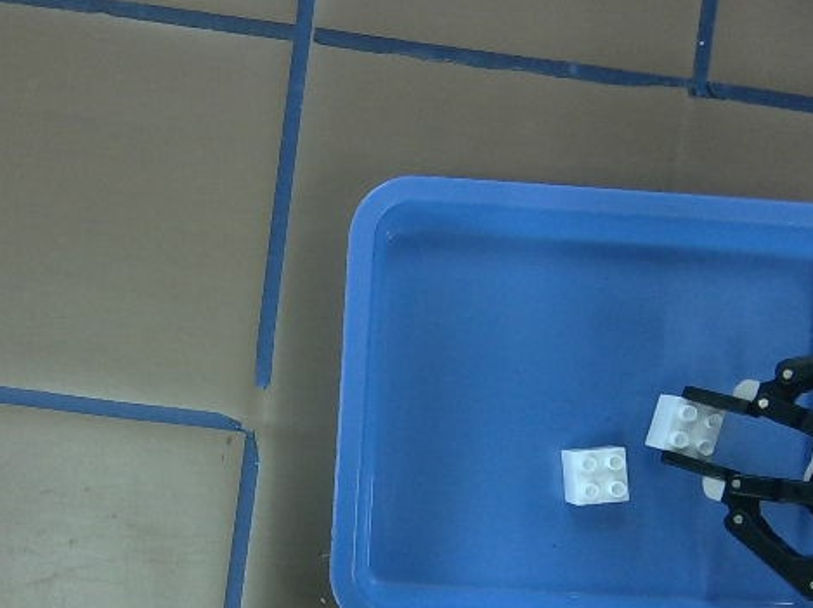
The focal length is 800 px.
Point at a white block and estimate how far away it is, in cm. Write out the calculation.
Location: (593, 473)
Opposite edges: (565, 478), (627, 473)
Size in the image = sqrt((627 - 565)^2 + (478 - 473)^2) = 62 px
True size: about 3.7 cm
Distance = focal length * true size / size in the image = 800 * 3.7 / 62 = 47.7 cm
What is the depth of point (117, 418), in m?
0.486
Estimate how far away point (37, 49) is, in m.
0.482
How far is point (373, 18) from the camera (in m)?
0.487
